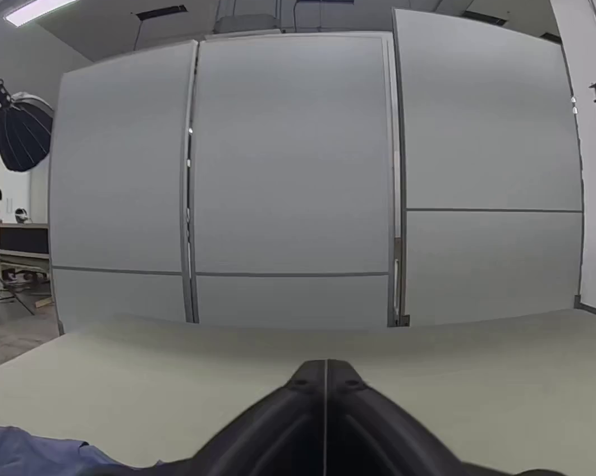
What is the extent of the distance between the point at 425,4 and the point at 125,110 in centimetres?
706.7

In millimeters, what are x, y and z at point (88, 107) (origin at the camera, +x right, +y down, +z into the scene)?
(-1233, -738, 1508)

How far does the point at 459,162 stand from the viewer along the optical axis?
141.6cm

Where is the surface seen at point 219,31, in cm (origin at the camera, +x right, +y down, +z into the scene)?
(-119.0, -294.5, 389.2)

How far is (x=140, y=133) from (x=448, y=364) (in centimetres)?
169.2

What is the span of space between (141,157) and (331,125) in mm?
985

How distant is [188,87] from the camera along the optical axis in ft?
4.83

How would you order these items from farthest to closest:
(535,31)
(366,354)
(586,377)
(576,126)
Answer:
(535,31) → (576,126) → (366,354) → (586,377)

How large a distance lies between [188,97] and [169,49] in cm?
34.1

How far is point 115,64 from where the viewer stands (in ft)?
4.87

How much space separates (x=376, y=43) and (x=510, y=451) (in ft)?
5.66

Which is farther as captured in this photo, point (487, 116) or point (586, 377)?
point (487, 116)

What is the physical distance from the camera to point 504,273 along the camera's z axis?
1.44 meters

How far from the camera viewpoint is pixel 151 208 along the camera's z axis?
1519mm

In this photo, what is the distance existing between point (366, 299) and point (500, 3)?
7.33 m

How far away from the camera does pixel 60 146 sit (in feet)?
5.04

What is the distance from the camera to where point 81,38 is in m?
5.99

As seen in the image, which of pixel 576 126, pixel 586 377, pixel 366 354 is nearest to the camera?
pixel 586 377

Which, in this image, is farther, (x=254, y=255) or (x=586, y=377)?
(x=254, y=255)

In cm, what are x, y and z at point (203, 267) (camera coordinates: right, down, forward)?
(-46.3, 14.4, 152.7)

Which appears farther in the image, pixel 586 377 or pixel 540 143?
pixel 540 143

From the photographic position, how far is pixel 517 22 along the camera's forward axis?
16.883ft

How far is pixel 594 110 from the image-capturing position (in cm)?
163.9
